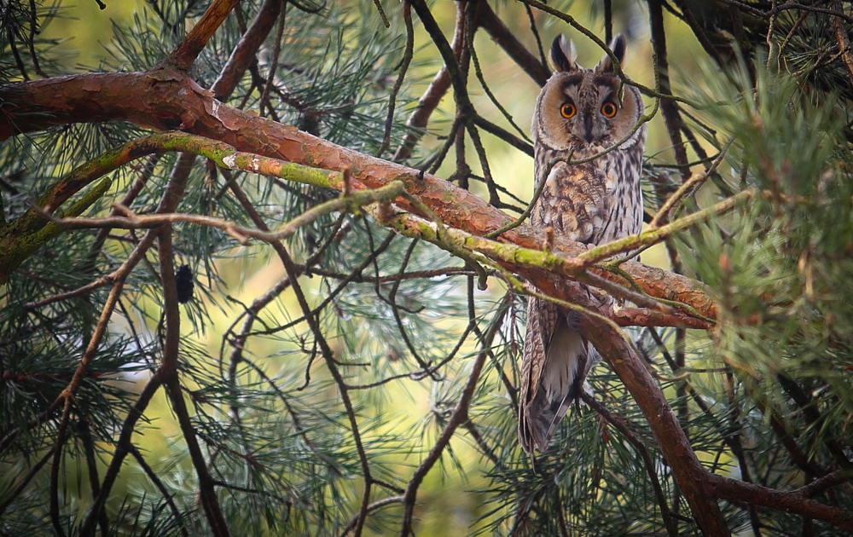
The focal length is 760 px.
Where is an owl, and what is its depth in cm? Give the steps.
Pixel: (577, 216)
Edges: (542, 451), (614, 38)
Size in the image = √((614 − 542)² + (451 − 38)²) = 419 px
Actual size ≈ 37.0 cm
Distance from the camera = focal length × actual size ÷ size in the image = 760 × 37.0 ÷ 419 = 67.1 cm
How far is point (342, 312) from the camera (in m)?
0.791
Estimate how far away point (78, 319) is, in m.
0.620
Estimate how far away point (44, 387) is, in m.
0.560
